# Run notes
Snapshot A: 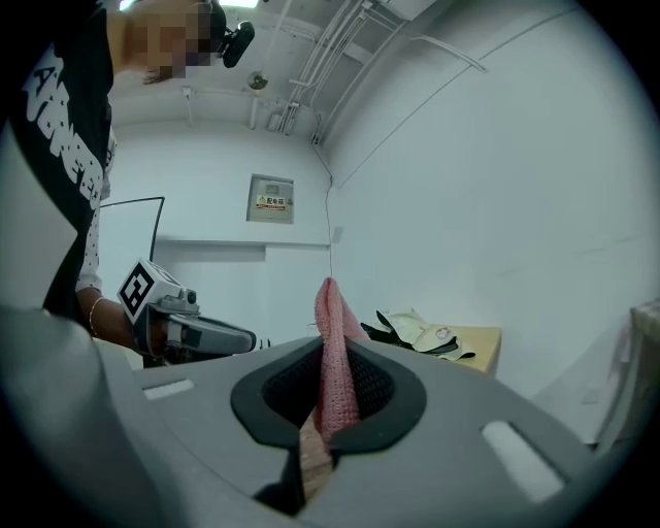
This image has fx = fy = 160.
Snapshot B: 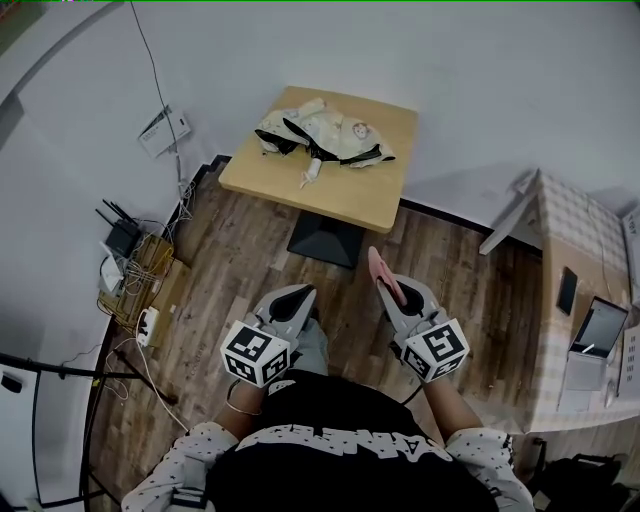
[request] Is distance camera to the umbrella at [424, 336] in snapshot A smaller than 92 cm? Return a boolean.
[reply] true
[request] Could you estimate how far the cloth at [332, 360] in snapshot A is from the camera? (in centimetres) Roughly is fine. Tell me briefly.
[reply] The camera is 8 cm from the cloth at [332, 360] in snapshot A.
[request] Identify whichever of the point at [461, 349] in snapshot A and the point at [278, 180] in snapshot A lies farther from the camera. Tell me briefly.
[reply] The point at [278, 180] in snapshot A is more distant.
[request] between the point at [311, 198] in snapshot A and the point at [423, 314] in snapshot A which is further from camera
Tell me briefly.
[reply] Looks like the point at [311, 198] in snapshot A.
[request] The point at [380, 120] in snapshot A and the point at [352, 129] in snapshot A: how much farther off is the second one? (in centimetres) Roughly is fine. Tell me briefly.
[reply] It's 36 cm farther away.
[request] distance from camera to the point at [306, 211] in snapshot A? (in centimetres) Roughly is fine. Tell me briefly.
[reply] I'd estimate 160 cm.
